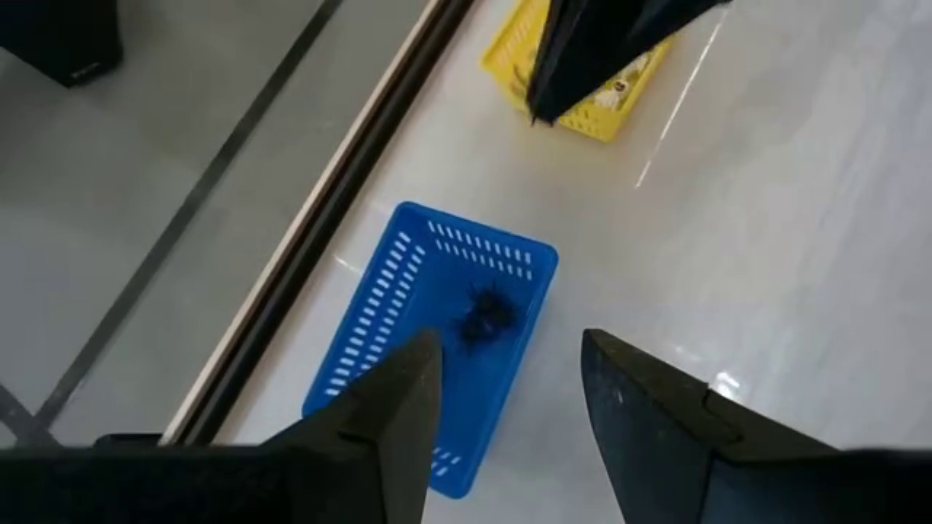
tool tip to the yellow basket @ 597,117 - 258 millimeters
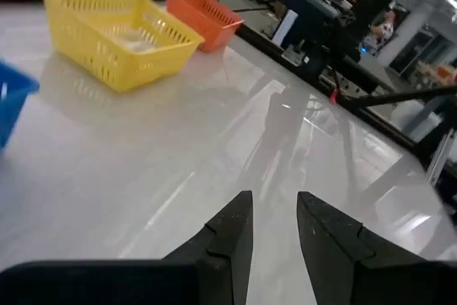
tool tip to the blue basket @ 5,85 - 185 millimeters
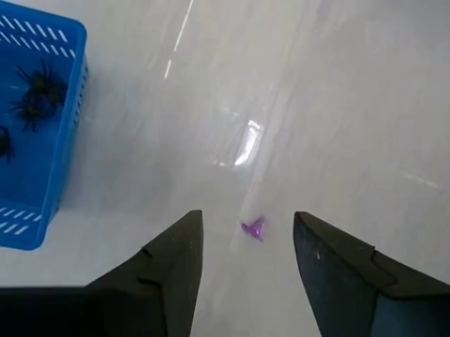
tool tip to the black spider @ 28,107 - 221 millimeters
